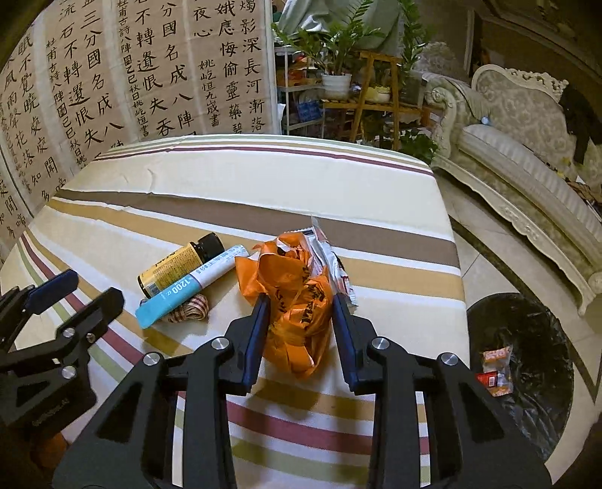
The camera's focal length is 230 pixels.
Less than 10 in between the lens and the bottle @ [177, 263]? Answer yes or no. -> Yes.
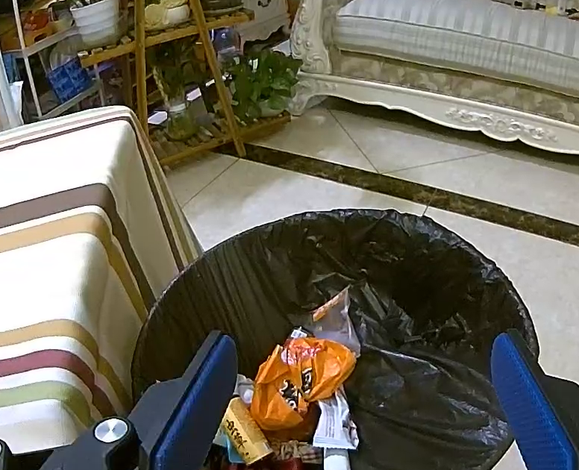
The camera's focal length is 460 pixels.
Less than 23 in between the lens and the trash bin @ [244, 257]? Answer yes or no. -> Yes.
